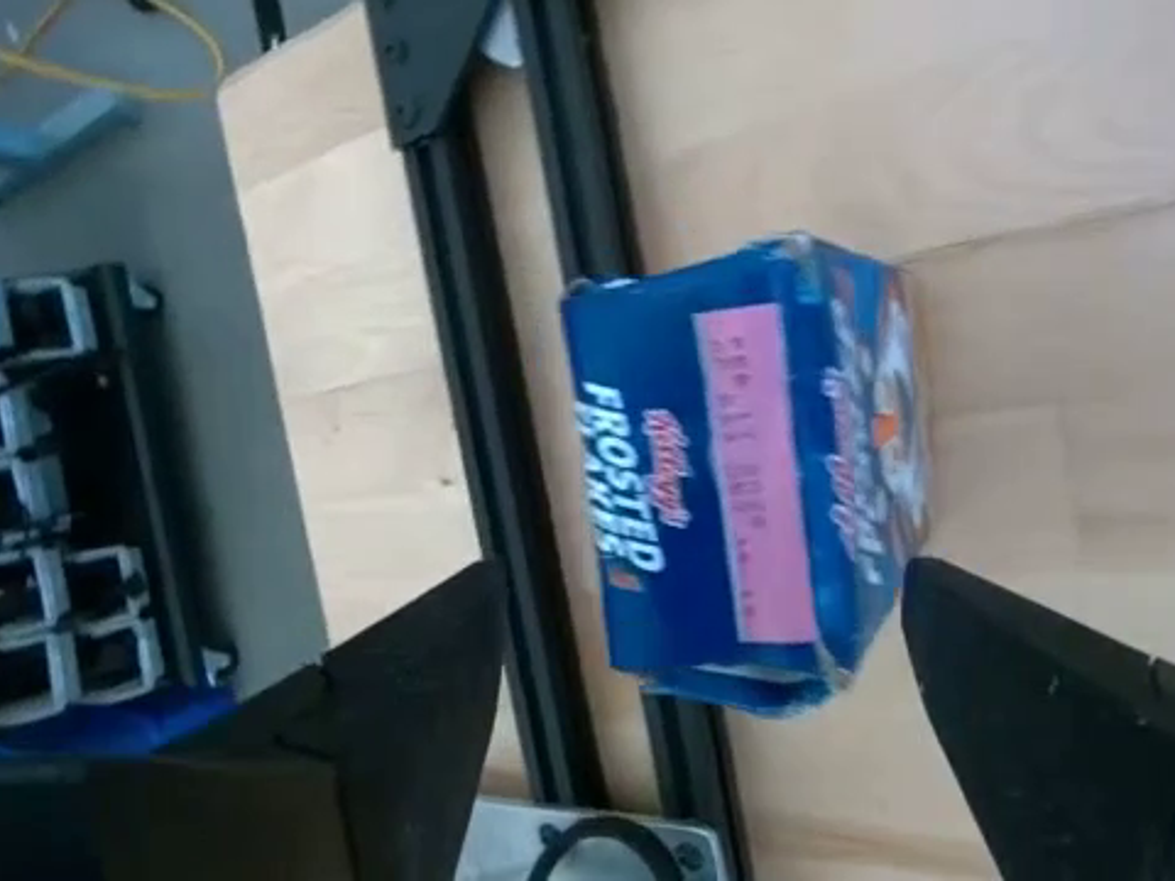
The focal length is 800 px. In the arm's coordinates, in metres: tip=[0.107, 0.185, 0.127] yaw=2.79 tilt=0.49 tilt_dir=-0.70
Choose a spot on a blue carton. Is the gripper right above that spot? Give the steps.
Blue carton: pixel (742, 466)
Spot straight below the gripper: (744, 547)
Offset right in the image: about -0.001 m
Offset up in the image: about 0.014 m
Image right, in the arm's axes = (cos(yaw), sin(yaw)) = (cos(2.79), sin(2.79)) = (-0.939, 0.344)
Image up, in the arm's axes = (-sin(yaw), cos(yaw)) = (-0.344, -0.939)
Move = offset right * image right + offset up * image up = -0.001 * (-0.939, 0.344) + 0.014 * (-0.344, -0.939) = (-0.004, -0.013) m
Goal = tip + move = (0.107, 0.185) + (-0.004, -0.013) = (0.103, 0.172) m
Length of the move = sqrt((-0.004)^2 + (-0.013)^2) = 0.014 m
Lined up (within 0.02 m)? 0.014 < 0.02, so yes
